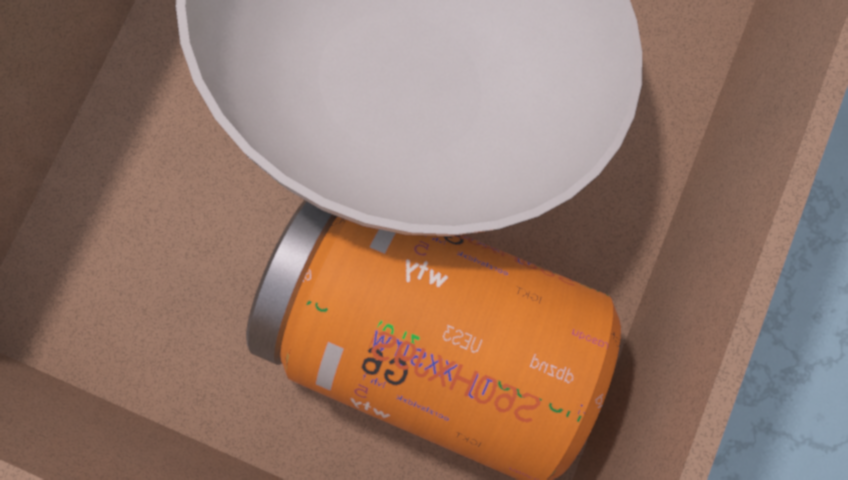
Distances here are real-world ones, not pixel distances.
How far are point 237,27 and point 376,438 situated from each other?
0.189 m

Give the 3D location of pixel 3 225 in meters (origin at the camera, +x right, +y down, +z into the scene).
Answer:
(-0.193, -0.007, 0.332)

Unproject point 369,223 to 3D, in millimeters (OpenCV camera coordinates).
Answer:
(-18, -5, 241)

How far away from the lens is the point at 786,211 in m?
0.227

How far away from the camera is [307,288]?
26.1 cm

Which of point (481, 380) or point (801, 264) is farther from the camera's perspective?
point (801, 264)

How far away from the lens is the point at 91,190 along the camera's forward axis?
1.141 ft

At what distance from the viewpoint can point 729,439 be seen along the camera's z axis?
33.4 centimetres

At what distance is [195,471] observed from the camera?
28.5cm

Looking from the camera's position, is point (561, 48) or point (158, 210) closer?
point (561, 48)

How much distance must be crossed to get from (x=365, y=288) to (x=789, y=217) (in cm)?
14.1

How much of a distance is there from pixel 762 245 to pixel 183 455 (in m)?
0.235

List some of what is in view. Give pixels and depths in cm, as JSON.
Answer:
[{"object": "jar", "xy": [439, 339], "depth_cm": 25.6}]

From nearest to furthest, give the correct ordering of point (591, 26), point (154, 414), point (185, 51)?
point (185, 51), point (591, 26), point (154, 414)

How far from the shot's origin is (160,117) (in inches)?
13.89

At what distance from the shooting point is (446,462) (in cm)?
33.0

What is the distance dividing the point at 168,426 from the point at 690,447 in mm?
230

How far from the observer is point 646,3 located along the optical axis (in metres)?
0.360
